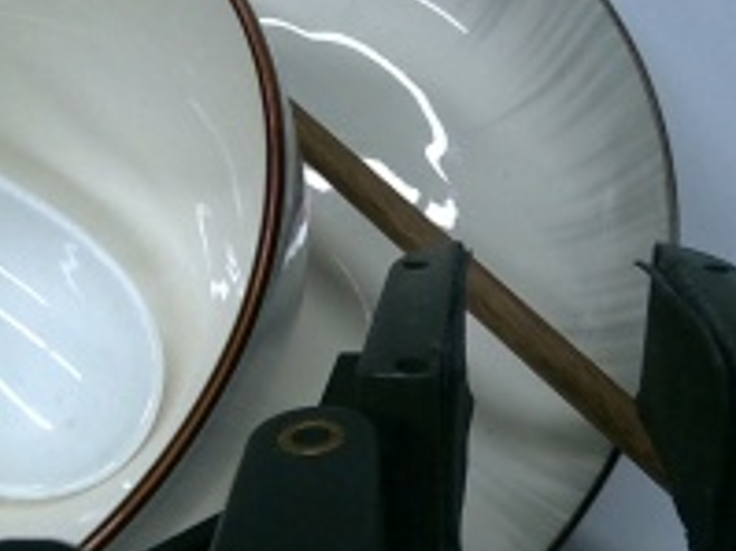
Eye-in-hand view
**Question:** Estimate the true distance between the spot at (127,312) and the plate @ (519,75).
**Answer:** 8.8 centimetres

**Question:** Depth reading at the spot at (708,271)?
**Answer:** 9.0 centimetres

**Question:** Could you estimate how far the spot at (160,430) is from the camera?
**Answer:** 14.4 centimetres

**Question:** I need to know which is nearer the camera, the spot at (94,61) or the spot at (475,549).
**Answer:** the spot at (475,549)

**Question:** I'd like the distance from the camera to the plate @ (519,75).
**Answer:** 16.3 centimetres

